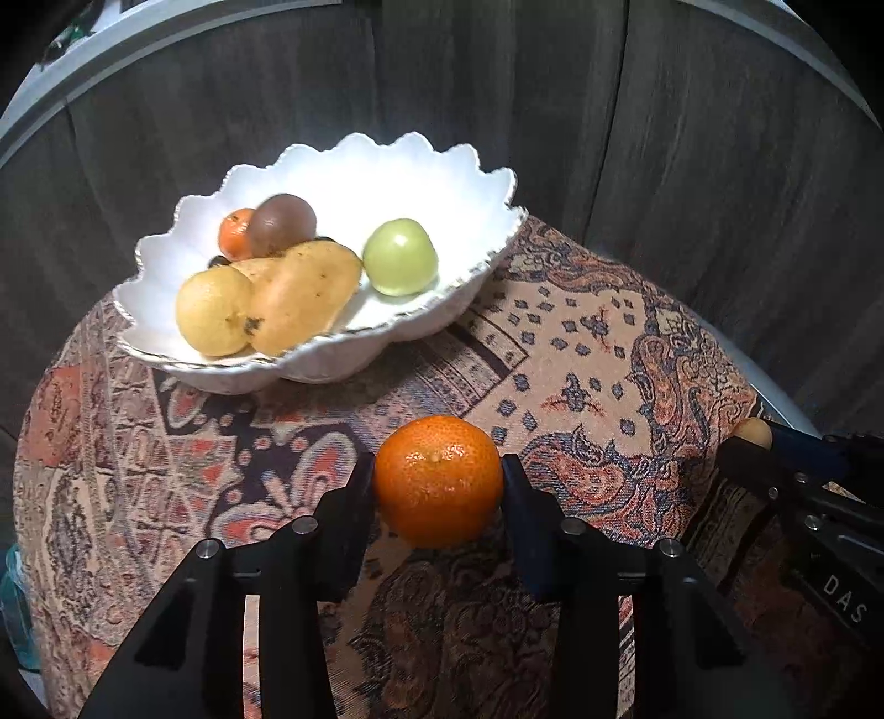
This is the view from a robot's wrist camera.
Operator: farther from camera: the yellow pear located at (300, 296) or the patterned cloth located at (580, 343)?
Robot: Farther: the patterned cloth
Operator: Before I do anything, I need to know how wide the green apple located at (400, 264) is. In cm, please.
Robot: Around 4.2 cm across.
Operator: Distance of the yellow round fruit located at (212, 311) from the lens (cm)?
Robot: The yellow round fruit located at (212, 311) sits about 15.0 cm away.
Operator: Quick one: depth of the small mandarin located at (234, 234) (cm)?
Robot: 22.1 cm from the camera.
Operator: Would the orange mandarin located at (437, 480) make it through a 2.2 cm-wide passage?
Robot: No.
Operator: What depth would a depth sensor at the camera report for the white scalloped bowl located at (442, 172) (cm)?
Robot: Approximately 24.3 cm.
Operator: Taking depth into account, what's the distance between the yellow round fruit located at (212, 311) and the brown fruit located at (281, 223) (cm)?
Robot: 8.7 cm or so.
